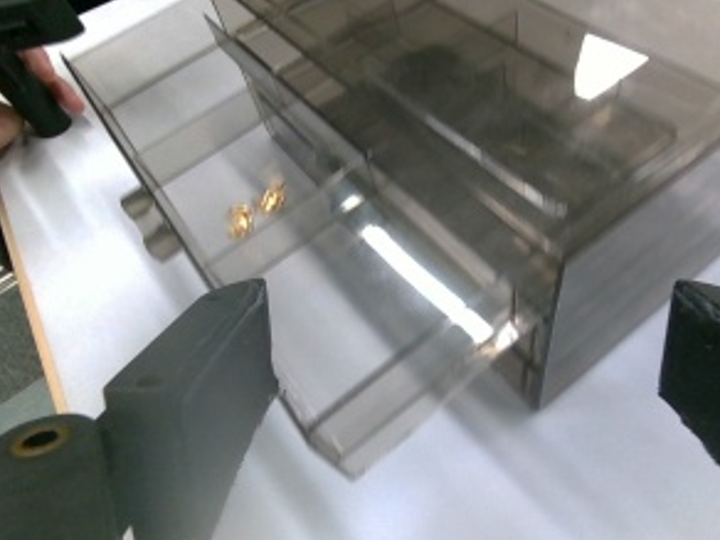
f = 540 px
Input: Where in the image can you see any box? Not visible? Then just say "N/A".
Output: <538, 117>
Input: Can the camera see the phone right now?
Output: No
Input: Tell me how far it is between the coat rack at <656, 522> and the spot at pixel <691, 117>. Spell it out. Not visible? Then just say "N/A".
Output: N/A
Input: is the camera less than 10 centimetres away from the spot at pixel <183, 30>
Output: No
